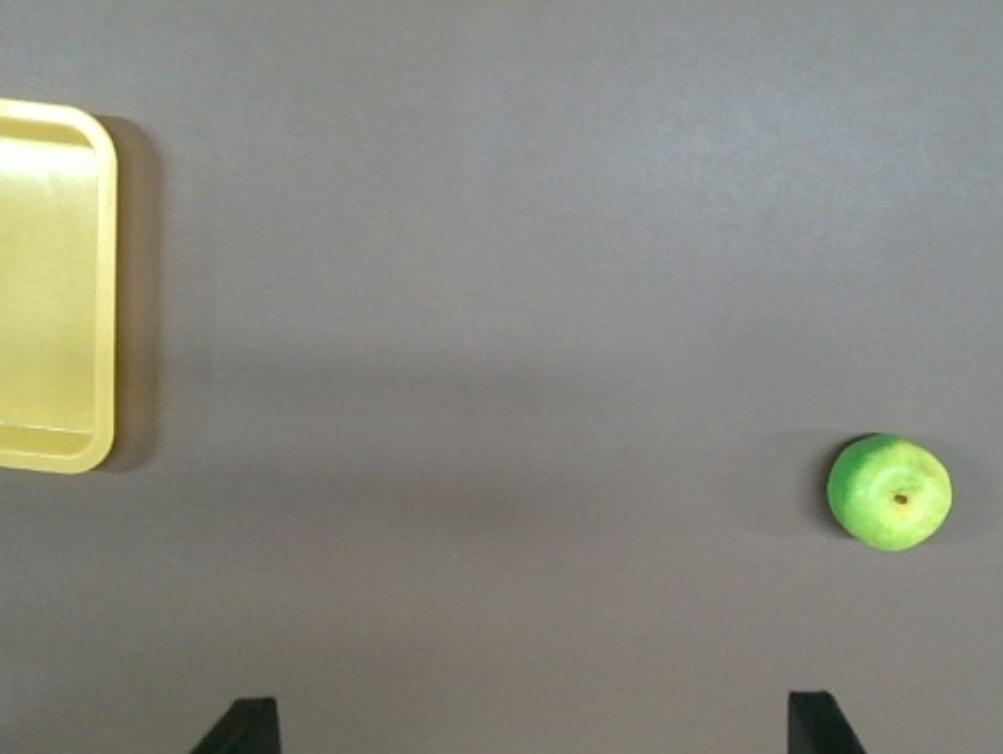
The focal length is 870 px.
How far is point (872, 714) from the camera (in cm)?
68.1
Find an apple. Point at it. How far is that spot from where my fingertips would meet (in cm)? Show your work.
Where the fingertips would meet: pixel (534, 710), depth ≈ 16.4 cm
Apple: pixel (890, 491), depth ≈ 58.4 cm
Forward = object depth - fingertip depth = 58.4 - 16.4 = 42.0 cm
Right of the fingertips ≈ 21.4 cm
Down from the fingertips ≈ 0.5 cm
Distance = sqrt(forward^2 + right^2 + down^2) = sqrt(42.0^2 + 21.4^2 + 0.5^2) = 47.1 cm
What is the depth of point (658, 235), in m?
0.619
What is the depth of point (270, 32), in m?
0.602
